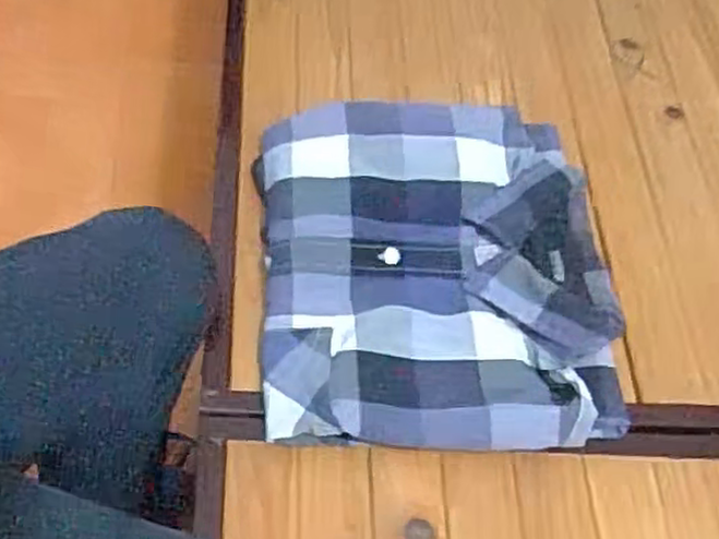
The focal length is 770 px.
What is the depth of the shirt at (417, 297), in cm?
58.5
